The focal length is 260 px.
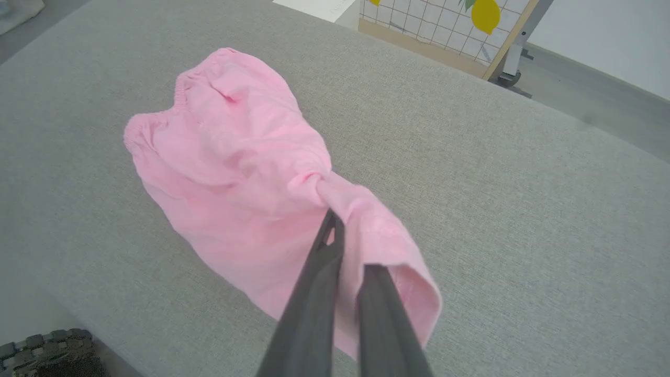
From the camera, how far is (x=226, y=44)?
363 millimetres

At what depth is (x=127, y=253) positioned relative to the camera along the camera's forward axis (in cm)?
25.4

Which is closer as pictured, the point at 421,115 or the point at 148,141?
the point at 148,141

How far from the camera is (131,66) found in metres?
0.343

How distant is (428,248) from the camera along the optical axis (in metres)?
0.249

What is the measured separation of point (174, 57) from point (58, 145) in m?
0.179

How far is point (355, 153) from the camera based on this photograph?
29.0 centimetres

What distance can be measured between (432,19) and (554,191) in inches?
27.64

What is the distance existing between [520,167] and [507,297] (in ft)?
0.485

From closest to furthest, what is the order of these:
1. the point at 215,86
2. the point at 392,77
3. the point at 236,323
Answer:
1. the point at 236,323
2. the point at 215,86
3. the point at 392,77

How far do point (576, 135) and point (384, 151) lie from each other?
0.258 metres

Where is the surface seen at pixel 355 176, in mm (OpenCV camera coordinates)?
(21, -11, 277)

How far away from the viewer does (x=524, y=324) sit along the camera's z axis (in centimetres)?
22.5

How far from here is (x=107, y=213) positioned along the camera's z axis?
0.876ft

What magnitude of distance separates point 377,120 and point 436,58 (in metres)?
0.704

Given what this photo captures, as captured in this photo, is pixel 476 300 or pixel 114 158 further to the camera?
pixel 114 158

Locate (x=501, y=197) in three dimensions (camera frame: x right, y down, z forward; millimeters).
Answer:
(178, 10, 275)

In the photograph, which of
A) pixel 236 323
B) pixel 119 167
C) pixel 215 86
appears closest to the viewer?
pixel 236 323

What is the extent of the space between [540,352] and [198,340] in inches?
11.90

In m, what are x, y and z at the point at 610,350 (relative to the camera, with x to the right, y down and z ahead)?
(0.250, 0.148, 0.219)

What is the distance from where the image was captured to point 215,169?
0.210 metres

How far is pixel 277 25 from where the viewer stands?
39.0 cm

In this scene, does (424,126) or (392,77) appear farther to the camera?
(392,77)
